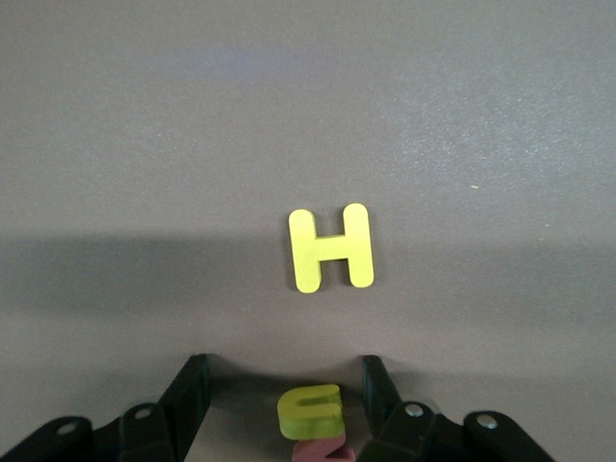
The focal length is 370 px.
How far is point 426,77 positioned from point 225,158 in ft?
0.275

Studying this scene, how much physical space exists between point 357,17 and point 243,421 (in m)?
0.168

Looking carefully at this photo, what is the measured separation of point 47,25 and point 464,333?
0.206m

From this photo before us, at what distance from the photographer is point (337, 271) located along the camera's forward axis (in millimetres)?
149

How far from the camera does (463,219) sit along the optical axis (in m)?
0.145

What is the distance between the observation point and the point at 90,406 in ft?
0.517

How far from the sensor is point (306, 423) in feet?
0.444

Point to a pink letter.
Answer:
[323,450]

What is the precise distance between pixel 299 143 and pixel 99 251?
93 millimetres

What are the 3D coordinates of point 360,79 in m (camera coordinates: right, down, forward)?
(0.019, -0.059, 0.143)

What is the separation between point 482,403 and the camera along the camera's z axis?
150mm

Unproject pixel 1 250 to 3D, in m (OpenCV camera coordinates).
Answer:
(-0.129, 0.008, 0.154)

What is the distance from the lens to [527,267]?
0.478ft

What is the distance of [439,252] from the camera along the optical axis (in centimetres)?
14.7

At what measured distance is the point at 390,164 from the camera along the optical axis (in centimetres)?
14.5
